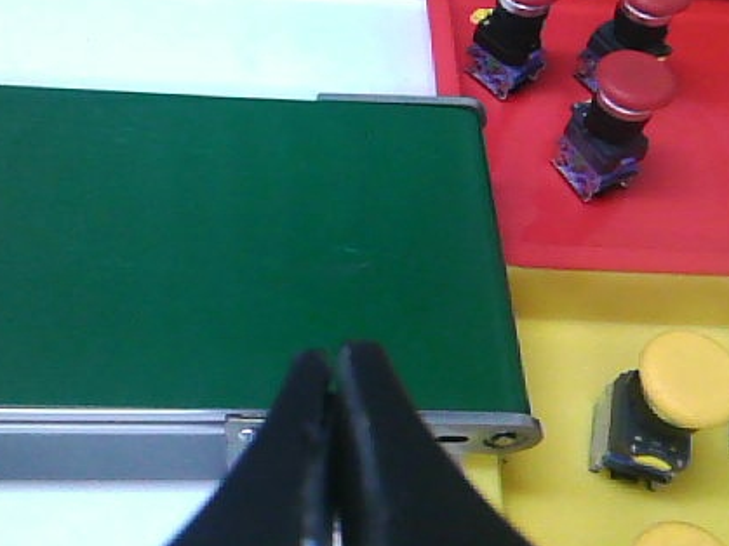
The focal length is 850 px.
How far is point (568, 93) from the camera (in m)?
0.503
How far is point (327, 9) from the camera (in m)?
0.536
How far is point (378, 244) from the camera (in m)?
0.349
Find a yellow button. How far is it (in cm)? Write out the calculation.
Location: (691, 378)
Opposite edges: (682, 331), (701, 426)
Apparent size = √((701 − 682)² + (426 − 331)²) = 97 px
Physical size ≈ 3.5 cm
Distance from the camera = focal length × physical size / apparent size = 850 × 3.5 / 97 = 30.7 cm
